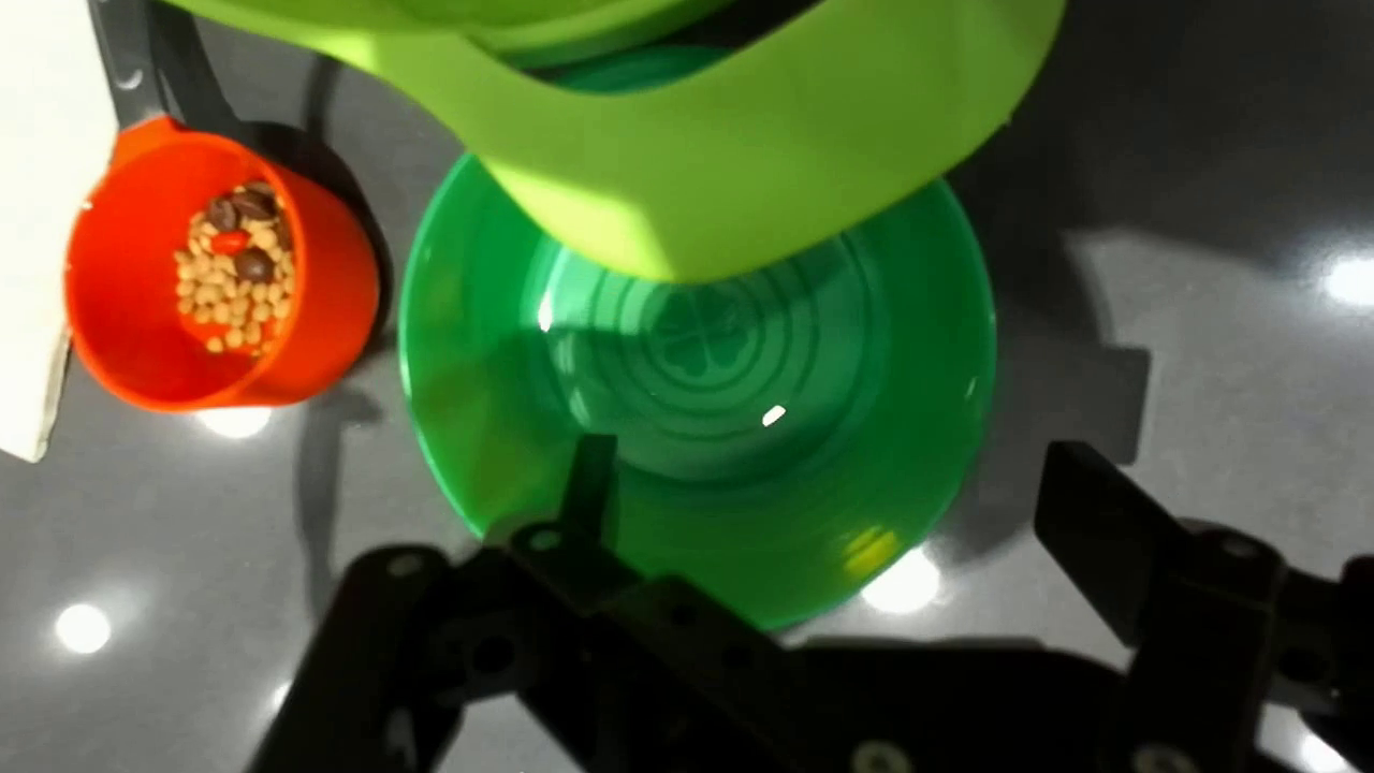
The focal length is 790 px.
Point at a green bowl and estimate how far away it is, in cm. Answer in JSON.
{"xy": [785, 384], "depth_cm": 20.3}
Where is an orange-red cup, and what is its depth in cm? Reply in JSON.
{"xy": [178, 168], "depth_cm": 19.0}
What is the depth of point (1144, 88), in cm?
18.4
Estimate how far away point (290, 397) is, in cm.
19.7
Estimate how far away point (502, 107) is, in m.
0.12
